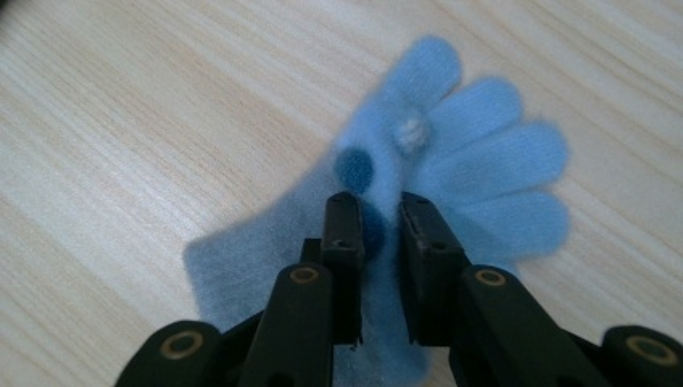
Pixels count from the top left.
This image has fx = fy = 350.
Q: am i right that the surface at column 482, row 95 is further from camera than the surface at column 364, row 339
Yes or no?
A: Yes
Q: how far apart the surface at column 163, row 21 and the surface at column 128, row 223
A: Just about 7.2 cm.
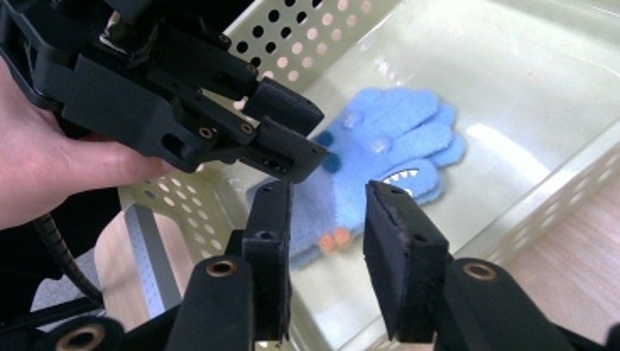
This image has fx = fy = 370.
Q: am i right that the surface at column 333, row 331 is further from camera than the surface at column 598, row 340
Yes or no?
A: Yes
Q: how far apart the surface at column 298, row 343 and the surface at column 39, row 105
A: Just about 17.7 cm.
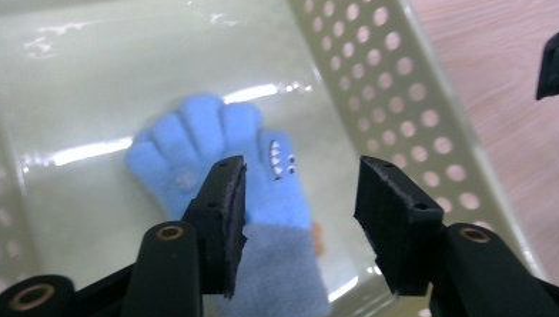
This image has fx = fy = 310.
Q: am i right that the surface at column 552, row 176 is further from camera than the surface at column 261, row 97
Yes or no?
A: Yes
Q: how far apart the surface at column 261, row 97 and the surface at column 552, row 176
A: Just about 27.2 cm.
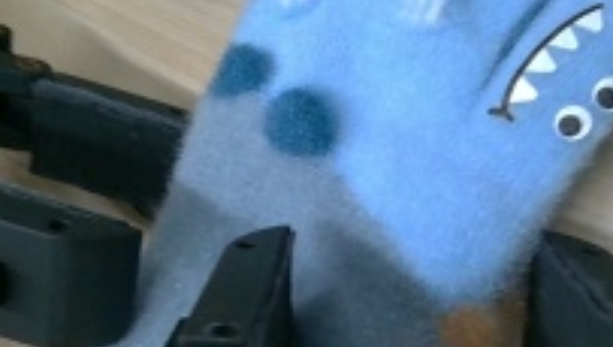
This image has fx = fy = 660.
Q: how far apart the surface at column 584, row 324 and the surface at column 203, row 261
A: Just about 7.0 cm.
